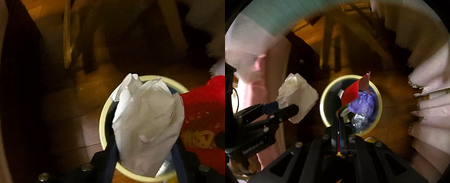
Operator: Is the crumpled white paper wad at pixel [147, 122] farther from the camera than the surface at [60, 70], or is it the other way around?
Robot: the surface at [60, 70]
Operator: Range to the surface at [96, 100], in m?
Robot: 0.568 m
Operator: how far the crumpled white paper wad at pixel [147, 122] from the surface at [172, 111]
[m]
Robot: 0.018 m
Operator: Is the gap between the camera and the surface at [121, 52] smaller than 0.3 m? Return a boolean.
Robot: false
